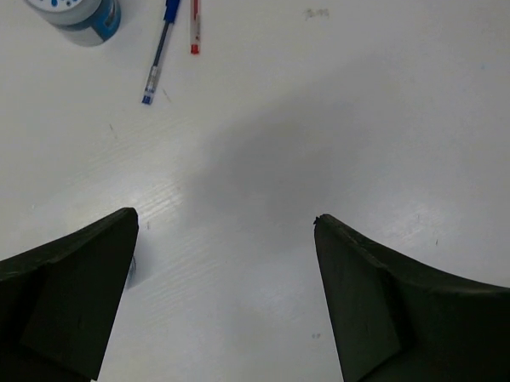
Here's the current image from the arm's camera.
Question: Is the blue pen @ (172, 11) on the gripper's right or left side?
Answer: It's left for the blue pen @ (172, 11).

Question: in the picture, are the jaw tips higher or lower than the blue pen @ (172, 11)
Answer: In the picture, the jaw tips appear lower than the blue pen @ (172, 11).

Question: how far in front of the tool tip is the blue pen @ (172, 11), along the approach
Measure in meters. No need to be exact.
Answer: About 0.25m, forward only.

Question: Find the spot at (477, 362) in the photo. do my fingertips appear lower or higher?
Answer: The fingertips are higher in the photo.

